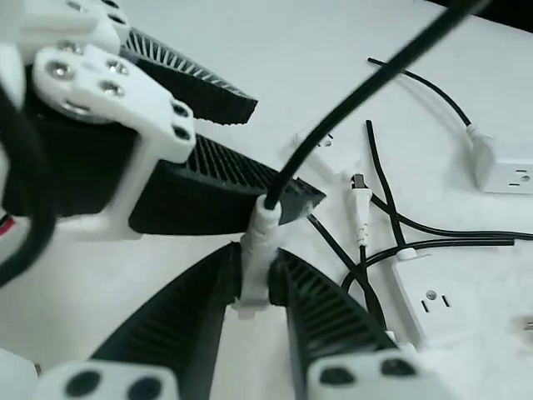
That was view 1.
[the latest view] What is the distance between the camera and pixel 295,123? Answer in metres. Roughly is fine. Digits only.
0.32
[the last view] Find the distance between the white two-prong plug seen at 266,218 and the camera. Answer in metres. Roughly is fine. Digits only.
0.11
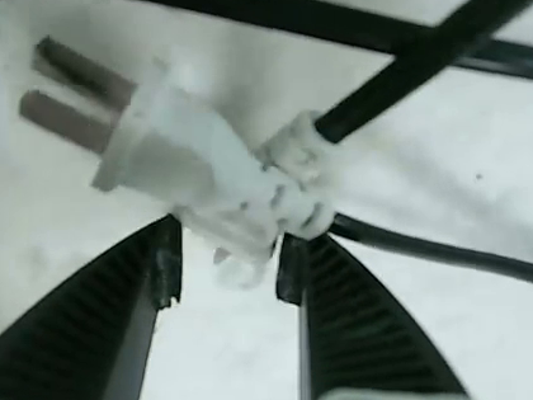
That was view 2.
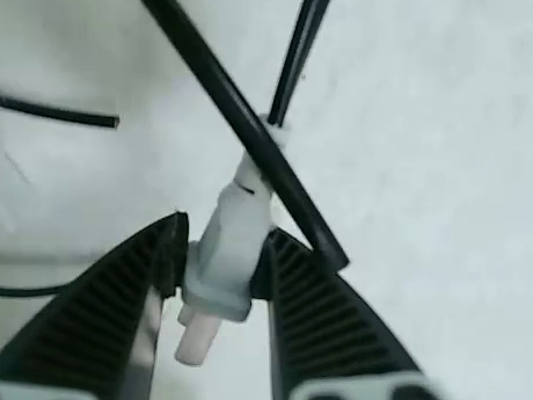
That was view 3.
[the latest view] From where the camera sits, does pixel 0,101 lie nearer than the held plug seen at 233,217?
No.
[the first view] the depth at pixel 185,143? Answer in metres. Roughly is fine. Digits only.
0.09
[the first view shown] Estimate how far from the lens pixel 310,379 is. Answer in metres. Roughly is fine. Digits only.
0.07
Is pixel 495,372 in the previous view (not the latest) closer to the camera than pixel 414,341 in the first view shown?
Yes.
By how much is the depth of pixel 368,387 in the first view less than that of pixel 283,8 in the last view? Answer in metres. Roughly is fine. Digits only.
0.07
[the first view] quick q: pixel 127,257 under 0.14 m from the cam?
No.
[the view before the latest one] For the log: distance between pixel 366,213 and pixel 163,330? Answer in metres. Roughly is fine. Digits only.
0.07
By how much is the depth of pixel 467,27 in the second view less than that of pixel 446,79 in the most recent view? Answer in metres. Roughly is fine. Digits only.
0.07
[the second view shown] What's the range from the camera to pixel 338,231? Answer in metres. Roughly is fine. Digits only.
0.12
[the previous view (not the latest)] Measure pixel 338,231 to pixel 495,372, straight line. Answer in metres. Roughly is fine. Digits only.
0.07
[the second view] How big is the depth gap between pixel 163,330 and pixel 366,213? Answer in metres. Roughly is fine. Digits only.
0.03
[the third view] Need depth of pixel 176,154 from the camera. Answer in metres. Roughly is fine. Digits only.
0.16
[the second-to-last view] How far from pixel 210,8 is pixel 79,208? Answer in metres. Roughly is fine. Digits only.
0.07
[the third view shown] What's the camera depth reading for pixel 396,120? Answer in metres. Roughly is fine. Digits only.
0.16
